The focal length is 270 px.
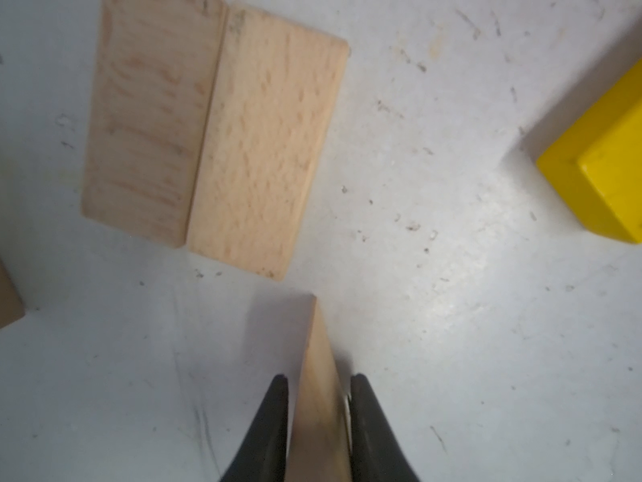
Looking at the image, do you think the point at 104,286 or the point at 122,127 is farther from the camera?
the point at 104,286

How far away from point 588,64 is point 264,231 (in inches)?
3.82

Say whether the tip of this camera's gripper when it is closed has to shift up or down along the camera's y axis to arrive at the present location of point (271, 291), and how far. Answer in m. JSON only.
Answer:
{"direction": "up", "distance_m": 0.033}

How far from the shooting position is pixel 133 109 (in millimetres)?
66

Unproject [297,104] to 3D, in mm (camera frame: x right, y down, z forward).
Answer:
(-6, -31, 65)

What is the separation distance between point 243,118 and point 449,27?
0.194ft

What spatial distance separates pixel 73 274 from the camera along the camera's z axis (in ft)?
0.31

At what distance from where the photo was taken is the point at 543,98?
2.93 inches

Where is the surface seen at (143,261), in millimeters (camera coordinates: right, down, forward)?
(-60, 7, 92)

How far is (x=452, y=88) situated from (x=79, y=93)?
0.11 metres

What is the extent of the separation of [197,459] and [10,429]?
7.9 centimetres

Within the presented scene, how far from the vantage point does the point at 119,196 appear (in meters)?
0.07

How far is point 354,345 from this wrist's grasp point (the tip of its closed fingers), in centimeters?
1.9

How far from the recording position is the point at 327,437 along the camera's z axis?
0.247 ft

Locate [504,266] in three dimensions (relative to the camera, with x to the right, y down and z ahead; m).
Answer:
(0.059, 0.008, 0.087)

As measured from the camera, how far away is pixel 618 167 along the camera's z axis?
6.5 centimetres

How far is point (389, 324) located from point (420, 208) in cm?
3.8

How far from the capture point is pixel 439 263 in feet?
0.29

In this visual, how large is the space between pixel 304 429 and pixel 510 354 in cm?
7.5

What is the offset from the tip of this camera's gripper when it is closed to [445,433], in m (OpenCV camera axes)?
(0.048, 0.020, 0.009)

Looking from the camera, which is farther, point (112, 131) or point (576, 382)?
point (576, 382)

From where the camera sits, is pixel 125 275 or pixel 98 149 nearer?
pixel 98 149

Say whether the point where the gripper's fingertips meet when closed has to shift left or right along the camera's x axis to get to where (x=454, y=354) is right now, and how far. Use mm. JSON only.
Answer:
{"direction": "right", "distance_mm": 47}

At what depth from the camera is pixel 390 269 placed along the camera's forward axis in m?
0.09

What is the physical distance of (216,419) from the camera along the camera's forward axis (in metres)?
0.11
